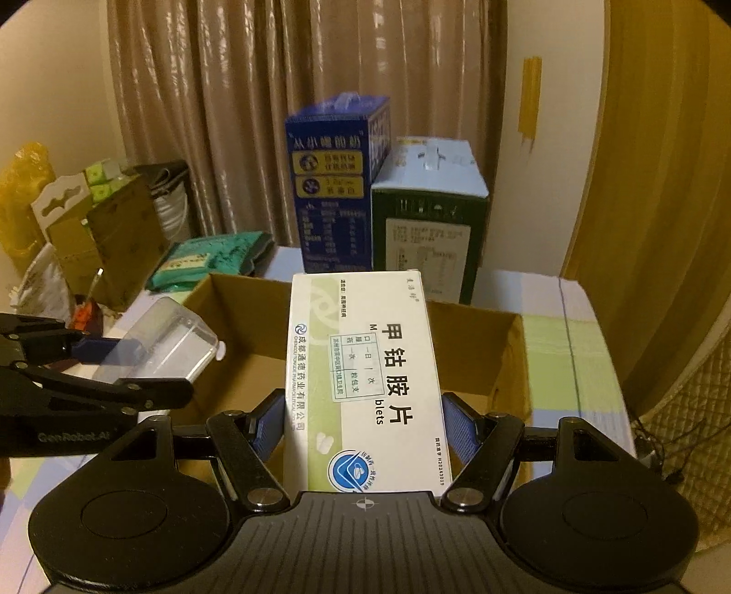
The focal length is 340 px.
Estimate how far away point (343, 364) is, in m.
0.14
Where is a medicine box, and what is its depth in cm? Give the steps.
Location: (365, 384)
Edge pixels: (285, 383), (438, 383)
Span in pixels = 438 - 285 = 153 px
Actual span ≈ 6.4 cm
Depth = focal length * actual span / span in pixels = 340 * 6.4 / 153 = 14.2 cm
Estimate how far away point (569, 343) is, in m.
0.43
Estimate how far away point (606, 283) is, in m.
0.52
